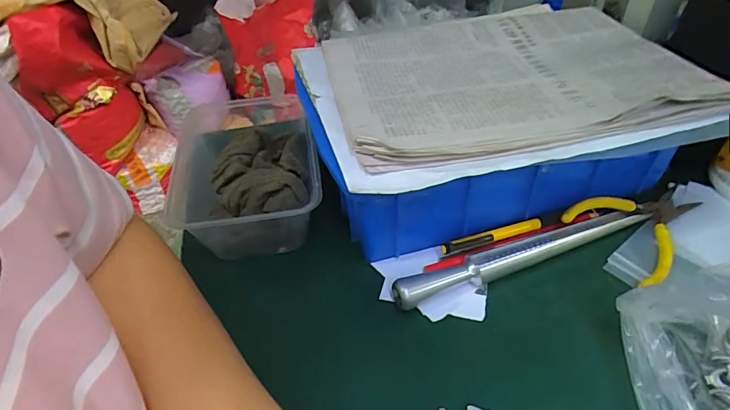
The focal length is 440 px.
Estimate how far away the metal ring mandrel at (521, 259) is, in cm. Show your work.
Edge pixels: (393, 300), (648, 214)
Real span parallel to the image plane ≈ 20.3 cm
Span in the image = sqrt((648 - 393)^2 + (300 - 214)^2) = 269 px
Distance from the camera = focal length * real span / span in the image = 440 * 20.3 / 269 = 33.2 cm
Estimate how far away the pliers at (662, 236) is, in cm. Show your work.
Edge pixels: (577, 202), (666, 278)
Real span parallel to the image plane ≈ 9.2 cm
Span in the image = sqrt((666 - 577)^2 + (278 - 202)^2) = 117 px
Distance from the camera = focal length * real span / span in the image = 440 * 9.2 / 117 = 34.6 cm
